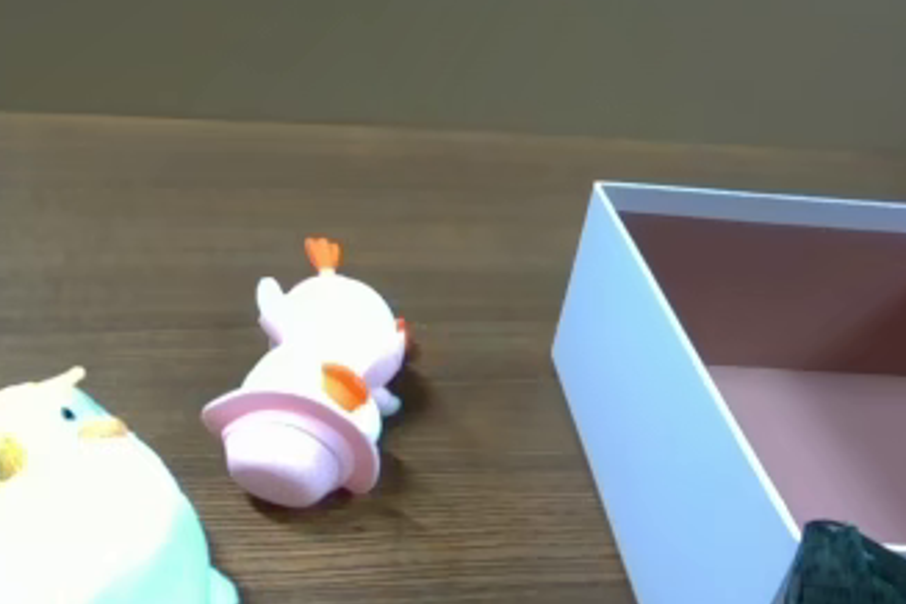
1. Robot, is the plush located at (78,599) under 30 cm from your finger tips?
1: No 2: Yes
2: Yes
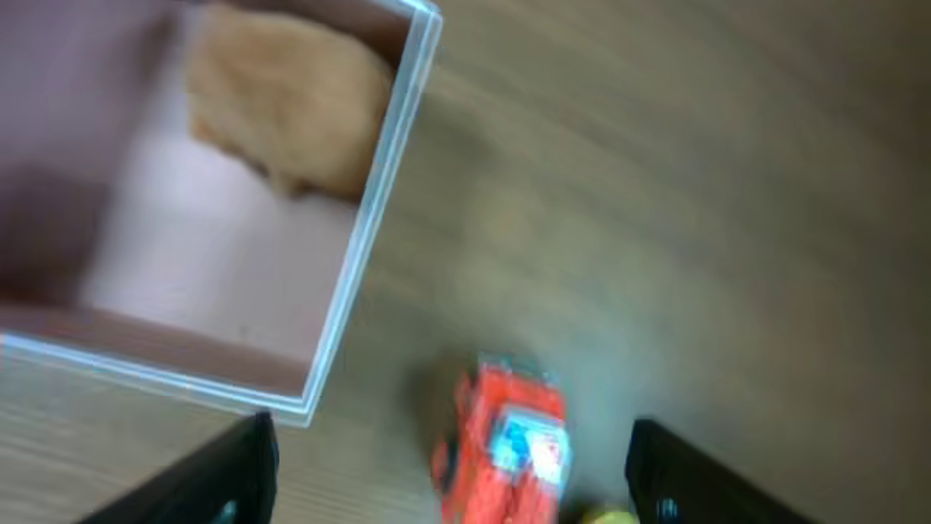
2. Robot, is the red toy fire truck located at (499,466) under 8 cm from your finger tips?
1: Yes 2: No
2: No
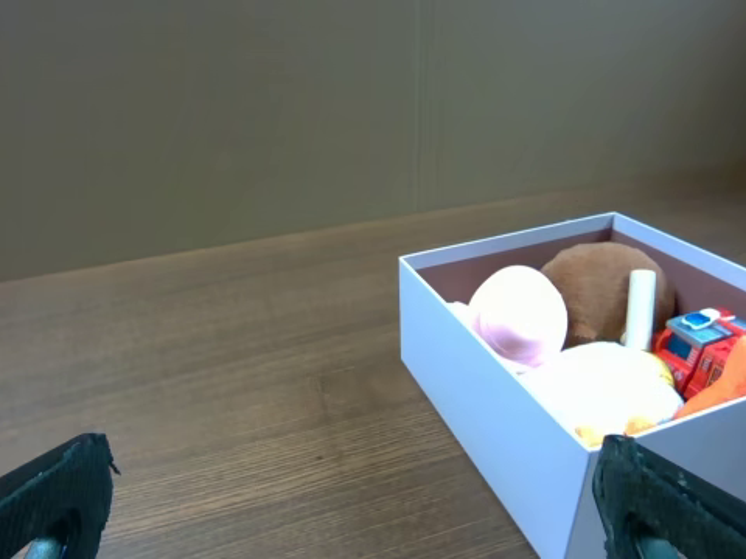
3. Robot, is the red toy fire truck located at (693,343) under 40 cm from your finger tips?
1: Yes 2: No
1: Yes
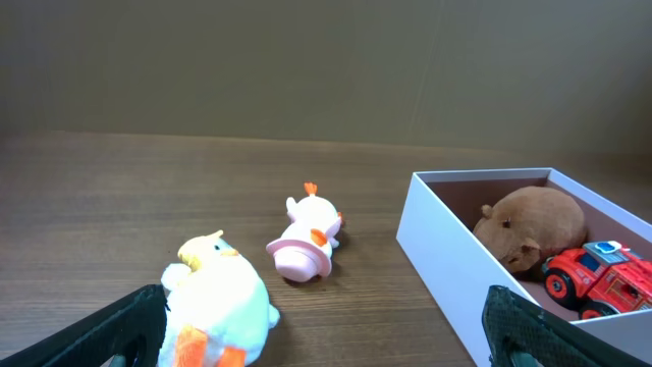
4. Robot, is the plush located at (531,227) under 58 cm from your finger tips?
1: Yes 2: No
1: Yes
